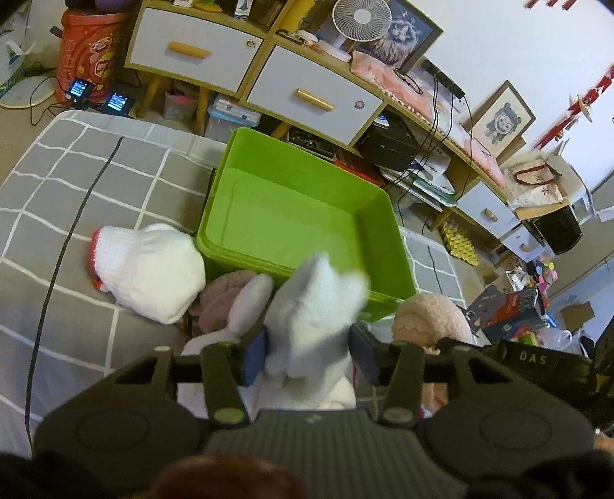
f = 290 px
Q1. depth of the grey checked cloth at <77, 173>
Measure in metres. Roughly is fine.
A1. 0.23 metres.

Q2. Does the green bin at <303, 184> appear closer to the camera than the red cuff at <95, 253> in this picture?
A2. No.

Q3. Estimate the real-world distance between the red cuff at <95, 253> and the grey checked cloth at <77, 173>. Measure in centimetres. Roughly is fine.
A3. 15 centimetres.

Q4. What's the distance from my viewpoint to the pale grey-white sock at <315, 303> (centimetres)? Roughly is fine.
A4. 13 centimetres.

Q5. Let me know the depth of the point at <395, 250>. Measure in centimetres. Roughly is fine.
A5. 38 centimetres.

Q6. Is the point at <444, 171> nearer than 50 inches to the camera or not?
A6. Yes.

